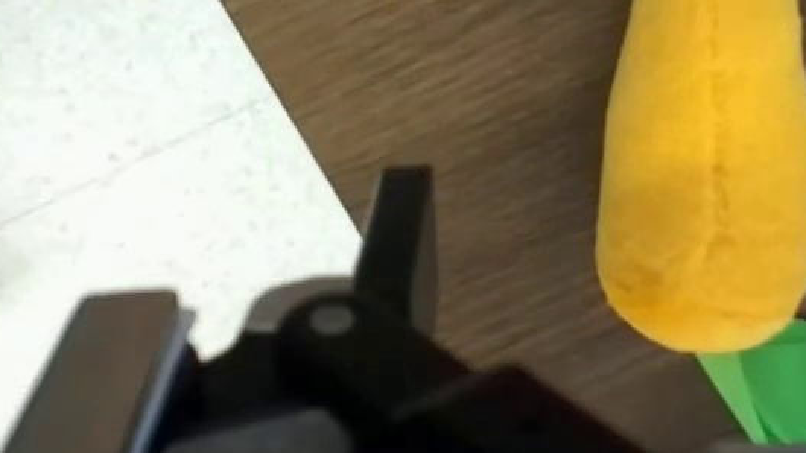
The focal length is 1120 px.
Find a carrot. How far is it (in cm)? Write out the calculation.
Location: (717, 102)
Opposite edges: (624, 34), (803, 42)
Size in the image = sqrt((803 - 624)^2 + (42 - 34)^2) = 179 px
Real size ≈ 3.1 cm
Depth = focal length * real size / size in the image = 1120 * 3.1 / 179 = 19.4 cm
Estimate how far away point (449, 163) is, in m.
0.24
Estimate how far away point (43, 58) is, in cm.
96.8
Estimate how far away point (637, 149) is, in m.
0.19
